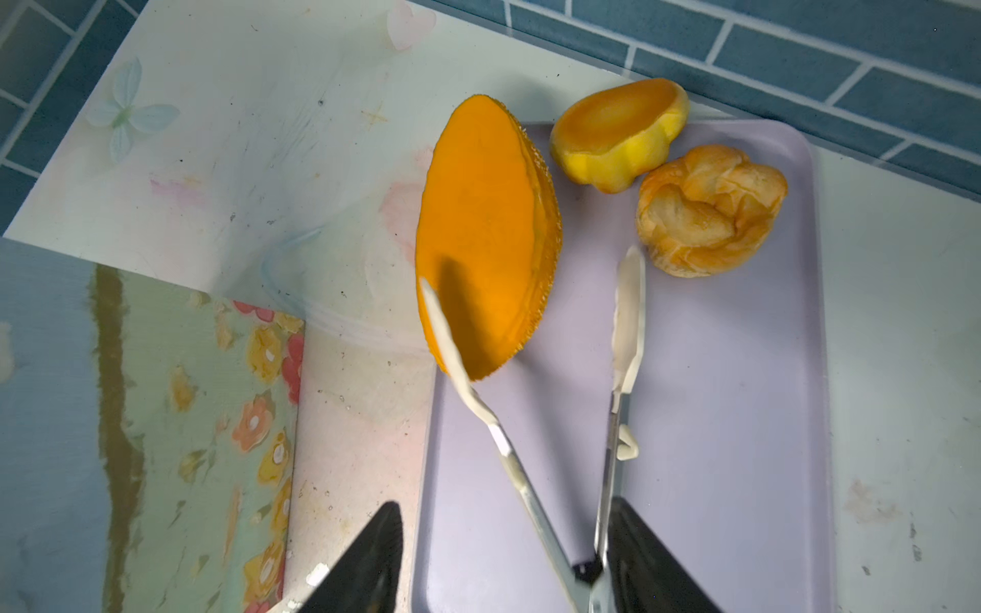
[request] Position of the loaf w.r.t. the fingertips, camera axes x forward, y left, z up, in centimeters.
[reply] (12.8, 1.2, 10.8)
